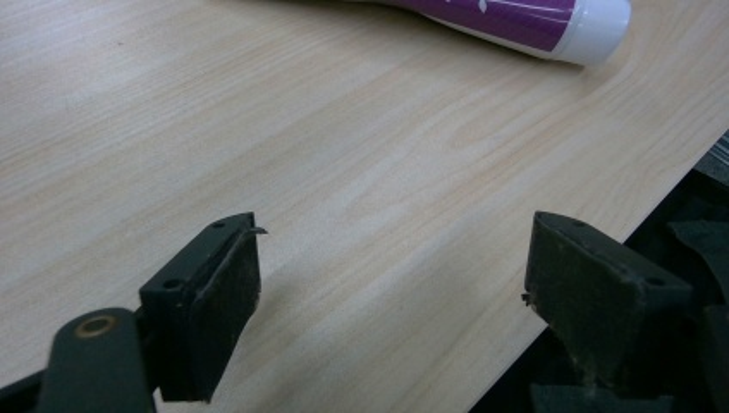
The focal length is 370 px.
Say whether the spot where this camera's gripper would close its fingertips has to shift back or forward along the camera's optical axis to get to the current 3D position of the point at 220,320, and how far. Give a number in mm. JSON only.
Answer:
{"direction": "back", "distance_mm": 42}

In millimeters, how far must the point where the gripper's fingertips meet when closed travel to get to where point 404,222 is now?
15

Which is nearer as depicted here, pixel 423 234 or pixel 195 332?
pixel 195 332

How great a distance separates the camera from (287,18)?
6.64 inches

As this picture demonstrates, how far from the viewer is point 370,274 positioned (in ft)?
0.389

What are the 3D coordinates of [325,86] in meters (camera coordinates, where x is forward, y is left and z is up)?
(0.152, 0.016, 0.049)

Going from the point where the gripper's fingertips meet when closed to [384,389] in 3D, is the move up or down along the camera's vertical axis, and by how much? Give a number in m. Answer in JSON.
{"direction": "down", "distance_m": 0.044}

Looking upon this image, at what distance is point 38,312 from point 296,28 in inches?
5.50

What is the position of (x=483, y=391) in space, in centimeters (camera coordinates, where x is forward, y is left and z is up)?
(10.6, -3.4, -5.3)

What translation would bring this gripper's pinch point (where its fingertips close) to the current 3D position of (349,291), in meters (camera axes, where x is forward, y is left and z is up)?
(0.002, 0.014, -0.019)

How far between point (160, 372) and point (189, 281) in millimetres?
16

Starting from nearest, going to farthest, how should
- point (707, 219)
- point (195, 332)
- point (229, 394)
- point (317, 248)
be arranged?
point (195, 332)
point (229, 394)
point (317, 248)
point (707, 219)

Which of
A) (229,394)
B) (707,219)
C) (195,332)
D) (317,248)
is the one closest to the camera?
(195,332)

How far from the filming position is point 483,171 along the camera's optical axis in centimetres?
14.1

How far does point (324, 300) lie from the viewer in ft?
0.373

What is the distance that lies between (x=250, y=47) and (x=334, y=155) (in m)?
0.065

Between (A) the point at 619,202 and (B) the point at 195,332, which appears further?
(A) the point at 619,202

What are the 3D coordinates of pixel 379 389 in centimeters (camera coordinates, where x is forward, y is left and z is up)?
(10.4, -0.4, -5.1)

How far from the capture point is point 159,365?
0.062 metres

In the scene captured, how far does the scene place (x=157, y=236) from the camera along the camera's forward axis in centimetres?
11.7

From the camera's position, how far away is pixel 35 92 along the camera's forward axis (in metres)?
0.138

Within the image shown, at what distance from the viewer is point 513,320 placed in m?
0.116

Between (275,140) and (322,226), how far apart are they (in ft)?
0.127

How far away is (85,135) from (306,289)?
0.321ft

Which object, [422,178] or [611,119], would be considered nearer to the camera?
[422,178]

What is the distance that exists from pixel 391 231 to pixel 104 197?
95mm

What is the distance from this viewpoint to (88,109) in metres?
0.137
